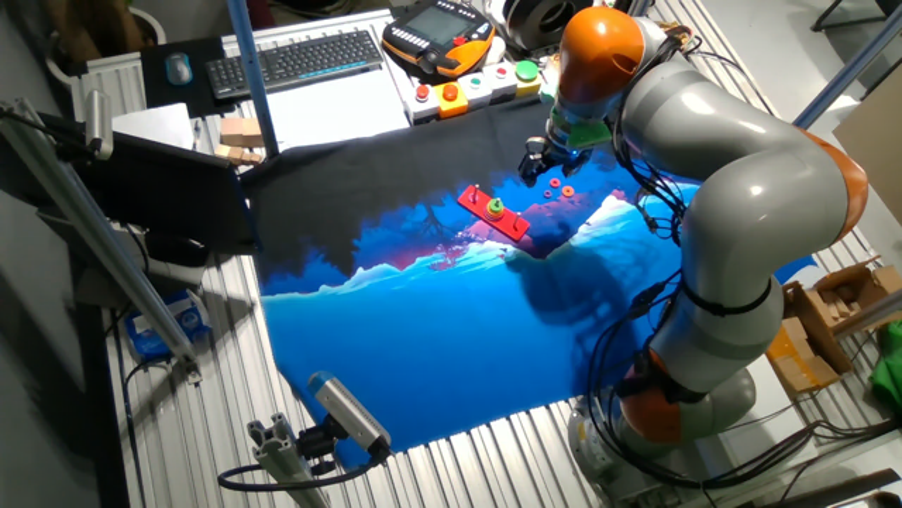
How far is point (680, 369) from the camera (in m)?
0.905
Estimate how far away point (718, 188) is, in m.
0.726
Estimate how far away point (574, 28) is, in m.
0.975
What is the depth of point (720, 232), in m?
0.713
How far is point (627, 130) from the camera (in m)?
0.902
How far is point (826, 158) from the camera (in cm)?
73.0
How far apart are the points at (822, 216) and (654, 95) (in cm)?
26.7
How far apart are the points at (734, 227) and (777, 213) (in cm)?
4.5
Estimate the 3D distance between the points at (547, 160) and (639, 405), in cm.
50.9
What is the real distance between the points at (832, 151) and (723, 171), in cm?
13.3
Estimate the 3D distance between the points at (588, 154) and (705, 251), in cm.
57.7
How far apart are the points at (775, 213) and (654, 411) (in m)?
0.375
